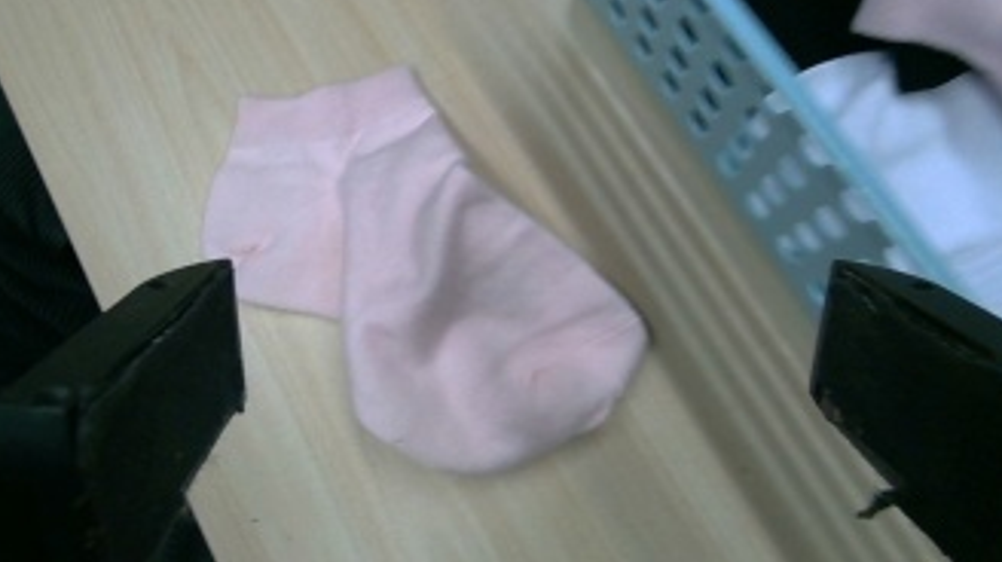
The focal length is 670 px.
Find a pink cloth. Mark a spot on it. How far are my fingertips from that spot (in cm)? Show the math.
Where the fingertips would meet: pixel (521, 285), depth: about 11.2 cm
Pink cloth: pixel (365, 233), depth: about 20.3 cm
Ahead = object depth - fingertip depth = 20.3 - 11.2 = 9.1 cm
Right of the fingertips: about -4.1 cm
Down from the fingertips: about -1.1 cm
Total distance = sqrt(ahead^2 + right^2 + down^2) = sqrt(9.1^2 + (-4.1)^2 + (-1.1)^2) = 10.0 cm
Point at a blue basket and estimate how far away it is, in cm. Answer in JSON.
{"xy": [811, 193], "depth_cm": 15.8}
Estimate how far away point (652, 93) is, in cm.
22.5
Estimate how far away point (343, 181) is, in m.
0.219
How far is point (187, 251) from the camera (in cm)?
23.5
